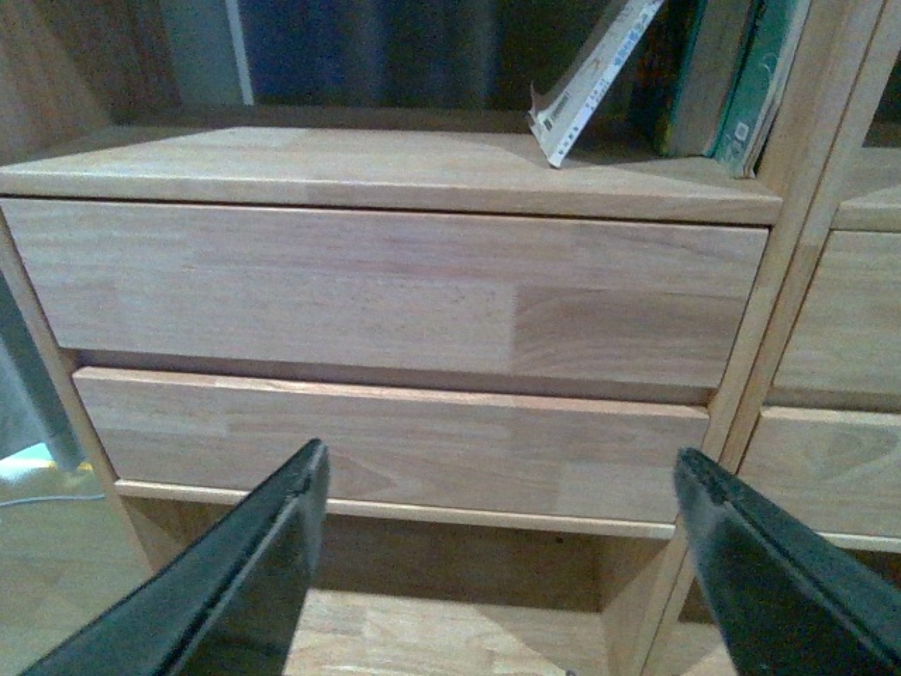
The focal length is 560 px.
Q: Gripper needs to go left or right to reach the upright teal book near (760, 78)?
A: Right
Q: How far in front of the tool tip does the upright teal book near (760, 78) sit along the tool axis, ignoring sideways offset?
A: 343 millimetres
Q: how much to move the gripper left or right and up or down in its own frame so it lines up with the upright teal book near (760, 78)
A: Right by 205 millimetres; up by 37 millimetres
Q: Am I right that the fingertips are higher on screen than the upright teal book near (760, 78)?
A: No
